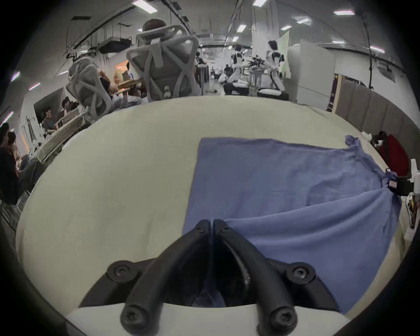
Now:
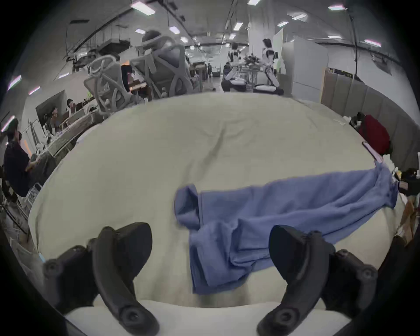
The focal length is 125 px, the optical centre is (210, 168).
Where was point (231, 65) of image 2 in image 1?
[233, 67]
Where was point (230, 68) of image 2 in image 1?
[233, 70]
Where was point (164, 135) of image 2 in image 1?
[132, 174]
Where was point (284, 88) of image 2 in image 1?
[290, 93]
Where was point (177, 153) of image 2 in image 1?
[146, 237]
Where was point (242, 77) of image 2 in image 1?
[245, 79]
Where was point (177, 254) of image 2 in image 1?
out of view
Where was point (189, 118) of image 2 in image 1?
[179, 136]
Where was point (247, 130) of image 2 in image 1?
[281, 173]
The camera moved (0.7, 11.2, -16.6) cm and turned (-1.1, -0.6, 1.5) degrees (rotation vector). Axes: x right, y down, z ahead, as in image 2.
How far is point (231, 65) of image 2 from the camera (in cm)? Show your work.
Match in image 1: (233, 67)
Lens distortion: too large to triangulate
Depth ≈ 270.4 cm
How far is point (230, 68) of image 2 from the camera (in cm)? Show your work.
Match in image 1: (233, 70)
Lens distortion: too large to triangulate
Depth ≈ 283.6 cm
